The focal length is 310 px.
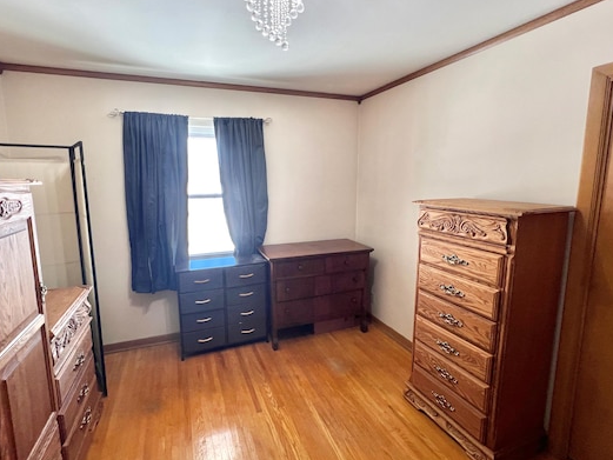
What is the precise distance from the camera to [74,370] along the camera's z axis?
5.65 feet

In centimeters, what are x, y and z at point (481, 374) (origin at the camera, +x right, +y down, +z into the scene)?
(95, 79, 177)

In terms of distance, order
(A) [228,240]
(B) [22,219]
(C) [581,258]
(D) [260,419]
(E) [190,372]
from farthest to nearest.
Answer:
(A) [228,240], (E) [190,372], (D) [260,419], (C) [581,258], (B) [22,219]

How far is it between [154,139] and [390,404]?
2835 millimetres

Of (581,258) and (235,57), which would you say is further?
(235,57)

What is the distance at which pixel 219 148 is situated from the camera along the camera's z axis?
2.87 meters

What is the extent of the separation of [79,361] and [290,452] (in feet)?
4.49

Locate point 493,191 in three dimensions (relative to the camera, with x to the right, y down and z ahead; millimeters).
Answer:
(1261, -270, 2165)

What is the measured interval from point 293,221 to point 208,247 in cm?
94

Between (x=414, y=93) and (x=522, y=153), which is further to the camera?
(x=414, y=93)

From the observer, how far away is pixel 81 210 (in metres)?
2.09

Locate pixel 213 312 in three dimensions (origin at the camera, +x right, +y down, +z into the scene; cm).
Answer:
(-86, 74, 278)

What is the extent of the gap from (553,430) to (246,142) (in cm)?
304

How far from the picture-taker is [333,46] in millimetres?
2085

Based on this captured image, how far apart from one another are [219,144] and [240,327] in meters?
1.75

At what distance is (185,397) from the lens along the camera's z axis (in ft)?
7.48

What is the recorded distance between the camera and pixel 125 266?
2751 millimetres

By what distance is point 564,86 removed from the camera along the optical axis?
1.75 meters

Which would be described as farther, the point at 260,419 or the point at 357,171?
the point at 357,171

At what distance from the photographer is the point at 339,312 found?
3.21 metres

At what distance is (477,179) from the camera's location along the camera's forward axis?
227 centimetres

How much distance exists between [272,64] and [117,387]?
111 inches

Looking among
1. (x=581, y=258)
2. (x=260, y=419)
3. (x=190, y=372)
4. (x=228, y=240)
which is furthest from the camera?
(x=228, y=240)
